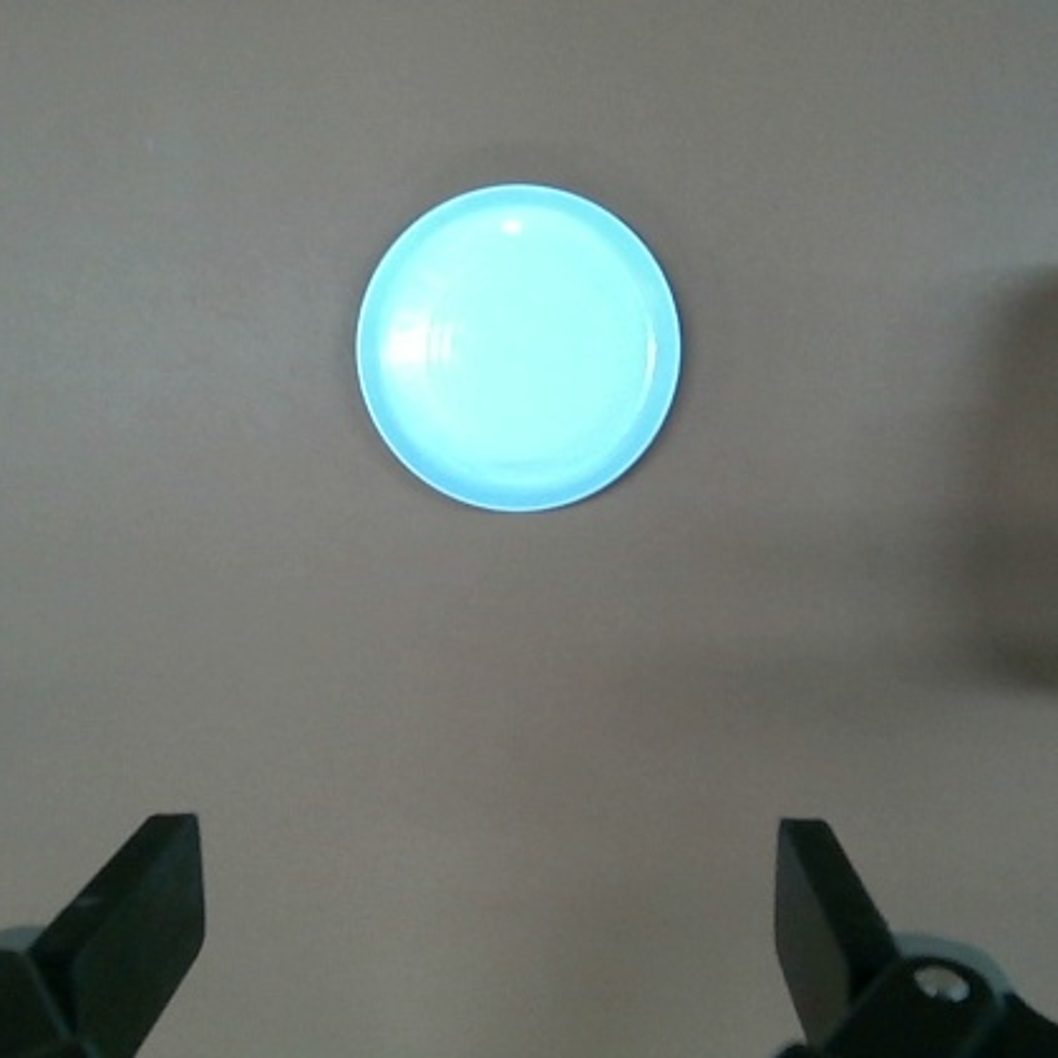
Tell me the distance from the viewpoint to the light blue plate near 517,328. Round it. Tell me briefly.
=> The light blue plate near 517,328 is at a depth of 57 cm.
How broad is the light blue plate near 517,328? Round it. Tell me briefly.
=> Measured across, the light blue plate near 517,328 comes to 18 cm.
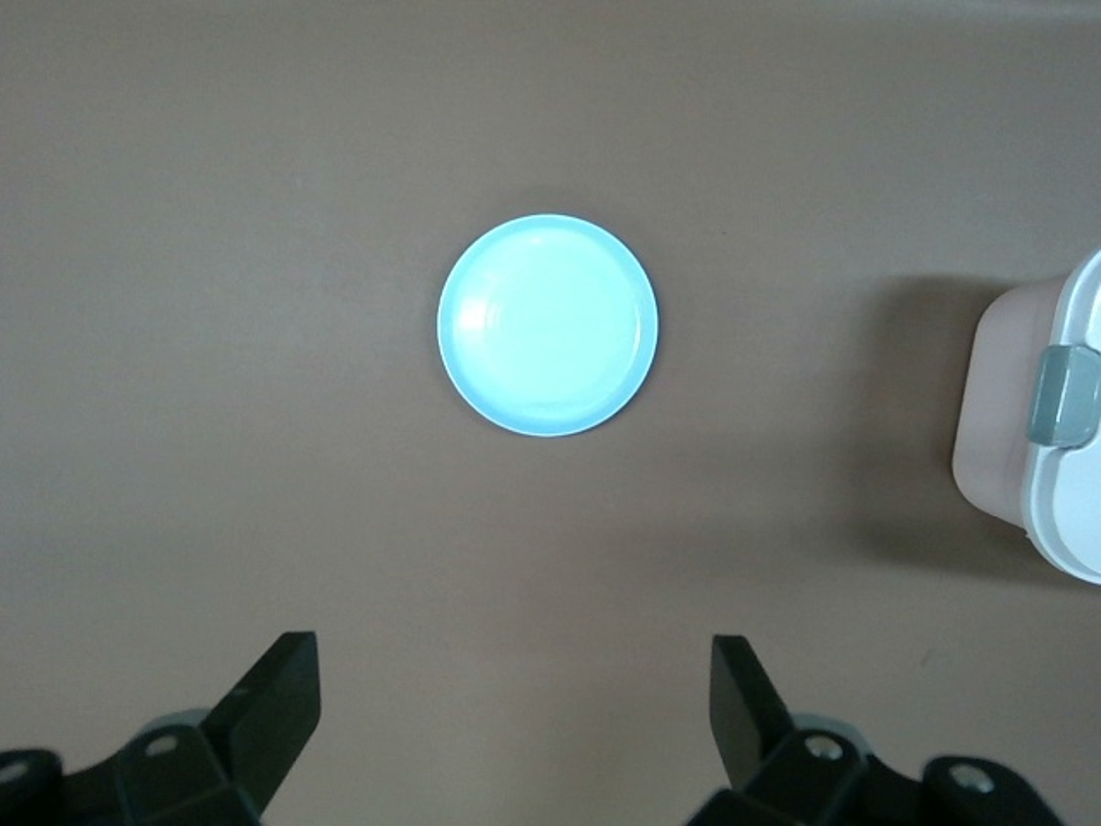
Tell me the distance from the viewpoint to the light blue plate near 547,308. Round it. Tell me briefly.
=> The light blue plate near 547,308 is at a depth of 57 cm.
